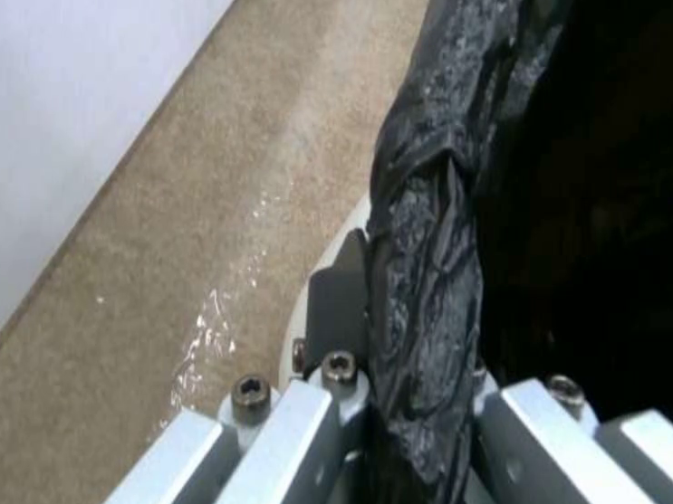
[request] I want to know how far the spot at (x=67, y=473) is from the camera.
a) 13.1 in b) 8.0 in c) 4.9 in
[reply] a
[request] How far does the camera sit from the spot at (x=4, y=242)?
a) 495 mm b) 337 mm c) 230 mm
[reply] b
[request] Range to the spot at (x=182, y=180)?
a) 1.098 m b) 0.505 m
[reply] b
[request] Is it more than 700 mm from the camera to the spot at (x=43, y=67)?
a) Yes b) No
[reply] b
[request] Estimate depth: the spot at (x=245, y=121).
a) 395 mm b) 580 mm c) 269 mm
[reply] b
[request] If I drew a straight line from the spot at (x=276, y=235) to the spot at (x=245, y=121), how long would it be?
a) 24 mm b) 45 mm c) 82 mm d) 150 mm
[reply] d
